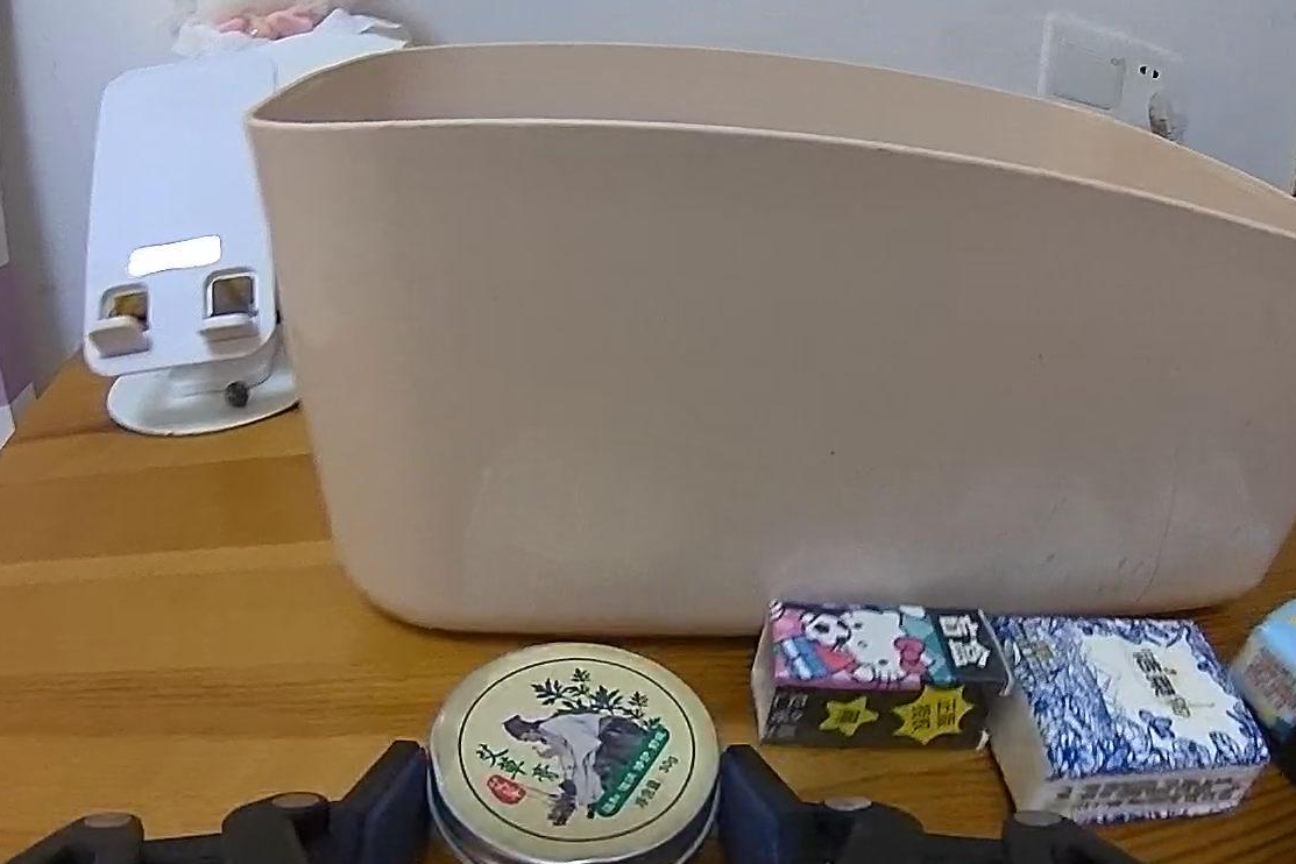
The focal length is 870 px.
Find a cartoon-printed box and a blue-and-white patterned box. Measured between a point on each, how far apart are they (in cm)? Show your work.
Cartoon-printed box: at (842, 675), depth ≈ 16.6 cm
Blue-and-white patterned box: at (1120, 717), depth ≈ 15.5 cm
Offset in the image plane ≈ 6.3 cm
Depth offset = 16.6 − 15.5 = 1.1 cm
Distance = √(offset in the image plane² + depth offset²) = √(6.3² + 1.1²) = 6.4 cm
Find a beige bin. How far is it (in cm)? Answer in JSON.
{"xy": [654, 339], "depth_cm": 14.3}
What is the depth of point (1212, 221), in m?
0.122
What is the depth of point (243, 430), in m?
0.290
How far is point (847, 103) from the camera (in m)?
0.296
